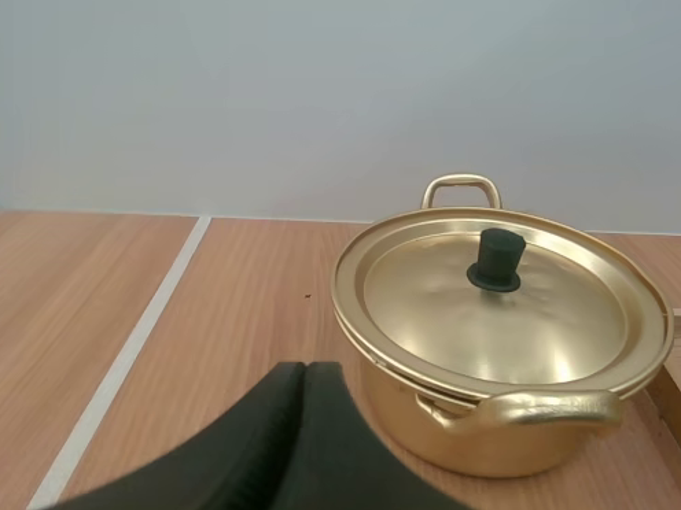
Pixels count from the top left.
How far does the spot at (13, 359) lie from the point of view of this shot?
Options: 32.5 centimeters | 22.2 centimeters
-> 32.5 centimeters
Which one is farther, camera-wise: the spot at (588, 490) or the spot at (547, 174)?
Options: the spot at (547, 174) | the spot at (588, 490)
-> the spot at (547, 174)
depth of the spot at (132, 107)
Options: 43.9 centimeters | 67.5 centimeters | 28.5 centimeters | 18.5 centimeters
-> 43.9 centimeters
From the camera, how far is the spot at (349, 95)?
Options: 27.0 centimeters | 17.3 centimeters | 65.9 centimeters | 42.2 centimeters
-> 42.2 centimeters
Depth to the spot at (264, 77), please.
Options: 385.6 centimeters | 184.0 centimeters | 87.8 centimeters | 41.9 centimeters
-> 41.9 centimeters
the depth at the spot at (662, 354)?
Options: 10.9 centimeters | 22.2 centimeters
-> 22.2 centimeters
